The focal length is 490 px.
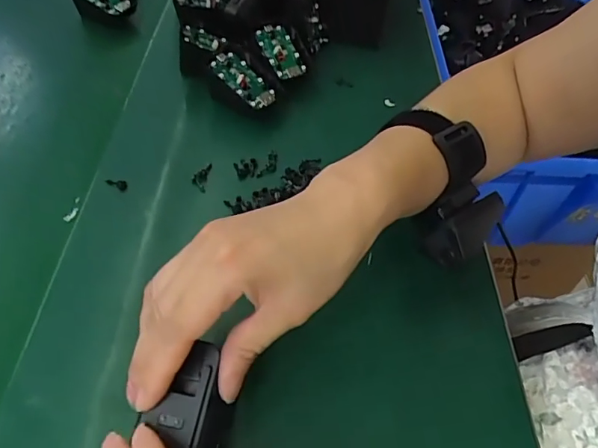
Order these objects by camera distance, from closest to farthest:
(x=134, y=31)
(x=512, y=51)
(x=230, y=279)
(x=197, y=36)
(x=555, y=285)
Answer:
(x=230, y=279)
(x=512, y=51)
(x=197, y=36)
(x=134, y=31)
(x=555, y=285)

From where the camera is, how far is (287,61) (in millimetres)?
452

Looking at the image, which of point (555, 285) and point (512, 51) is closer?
point (512, 51)

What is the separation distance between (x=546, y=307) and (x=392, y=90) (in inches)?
10.88

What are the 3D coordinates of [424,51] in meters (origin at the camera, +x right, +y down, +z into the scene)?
(0.145, -0.199, 0.560)

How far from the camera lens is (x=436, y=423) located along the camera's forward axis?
0.30 m

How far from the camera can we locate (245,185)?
38.2 centimetres

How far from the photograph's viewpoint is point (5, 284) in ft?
2.24

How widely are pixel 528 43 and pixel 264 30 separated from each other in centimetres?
23.7

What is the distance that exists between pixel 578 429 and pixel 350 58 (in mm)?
376

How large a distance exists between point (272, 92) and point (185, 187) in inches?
4.70

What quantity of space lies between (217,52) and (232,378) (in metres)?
0.30

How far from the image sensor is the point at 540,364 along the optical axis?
0.34m

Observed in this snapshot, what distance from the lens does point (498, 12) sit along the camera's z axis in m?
0.77

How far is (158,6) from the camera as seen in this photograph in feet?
1.95

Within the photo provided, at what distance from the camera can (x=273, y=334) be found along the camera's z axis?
0.25 m

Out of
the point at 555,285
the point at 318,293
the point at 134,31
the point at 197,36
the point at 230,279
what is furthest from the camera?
the point at 555,285

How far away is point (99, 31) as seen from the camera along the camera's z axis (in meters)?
0.54

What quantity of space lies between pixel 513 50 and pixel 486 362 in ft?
0.70

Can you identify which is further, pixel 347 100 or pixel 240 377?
pixel 347 100

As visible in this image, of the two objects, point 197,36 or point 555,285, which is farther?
point 555,285

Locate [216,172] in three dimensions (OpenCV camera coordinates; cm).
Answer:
(-6.6, -4.2, 38.9)

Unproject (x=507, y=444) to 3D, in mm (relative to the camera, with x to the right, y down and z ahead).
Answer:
(123, 131, 288)
